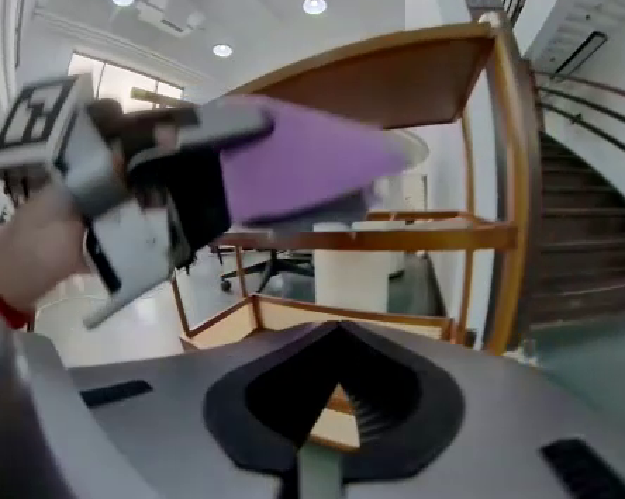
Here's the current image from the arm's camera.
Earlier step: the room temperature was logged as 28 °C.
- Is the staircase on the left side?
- No, the staircase is on the right side.
- Find the depth of pixel [406, 325]. Answer in inches.
- Looking through the camera, pixel [406, 325] is about 19.4 inches away.
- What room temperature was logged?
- 28 °C
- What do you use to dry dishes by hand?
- A tea towel
- Hey, which is nearer the camera, pixel [411, 262] or pixel [217, 114]?
- Of pixel [411, 262] and pixel [217, 114], nearest the camera position is pixel [217, 114].
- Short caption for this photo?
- Purple item held near a wooden-framed shelf
- Quick check: how far is the cloth at pixel [303, 176] from pixel [331, 78]? Answer in inches.
- A string stretched from the cloth at pixel [303, 176] to pixel [331, 78] would measure 6.4 inches.
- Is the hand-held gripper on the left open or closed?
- Closed on a purple item
- How far back from the lens is the cloth at pixel [303, 176]? Answer in inches.
- The cloth at pixel [303, 176] lies at roughly 5.6 inches from the camera.
